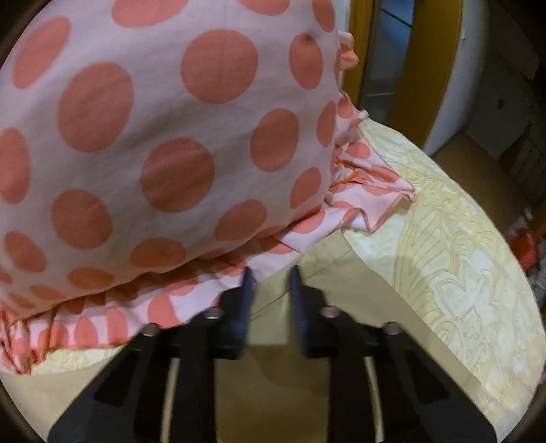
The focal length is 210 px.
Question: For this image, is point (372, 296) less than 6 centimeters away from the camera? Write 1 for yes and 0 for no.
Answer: 0

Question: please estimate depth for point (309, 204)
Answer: About 14.5 centimeters.

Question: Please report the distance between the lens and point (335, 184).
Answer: About 17.5 centimeters.

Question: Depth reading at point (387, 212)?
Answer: About 15.5 centimeters.

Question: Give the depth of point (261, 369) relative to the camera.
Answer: About 10.2 centimeters.

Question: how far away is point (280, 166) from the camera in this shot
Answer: About 11.2 centimeters.

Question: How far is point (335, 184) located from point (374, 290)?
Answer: About 9.5 centimeters.

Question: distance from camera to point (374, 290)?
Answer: About 12.4 centimeters.

